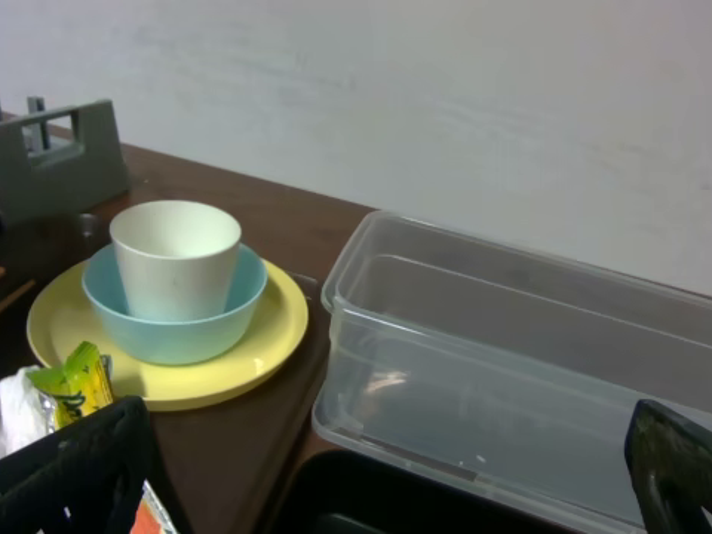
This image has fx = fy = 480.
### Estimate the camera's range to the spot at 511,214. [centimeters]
58.6 centimeters

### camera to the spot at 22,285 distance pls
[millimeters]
371 millimeters

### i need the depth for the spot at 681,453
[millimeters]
75 millimeters

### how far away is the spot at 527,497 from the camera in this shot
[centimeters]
27.6 centimeters

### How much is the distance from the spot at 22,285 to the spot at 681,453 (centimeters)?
42.3 centimeters

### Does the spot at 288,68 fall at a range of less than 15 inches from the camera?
No

